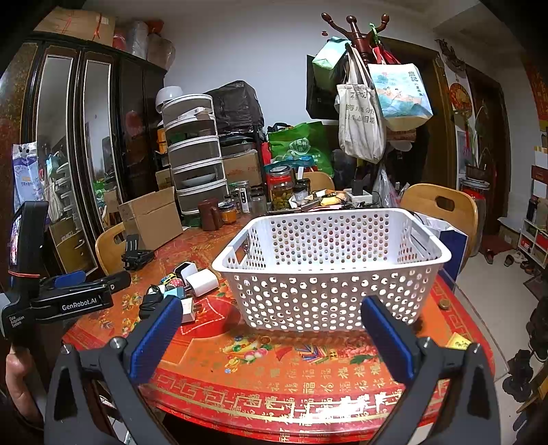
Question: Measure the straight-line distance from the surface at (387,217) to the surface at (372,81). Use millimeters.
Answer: 824

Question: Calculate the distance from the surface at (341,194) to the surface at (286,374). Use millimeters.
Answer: 795

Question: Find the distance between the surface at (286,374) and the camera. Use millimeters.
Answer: 239

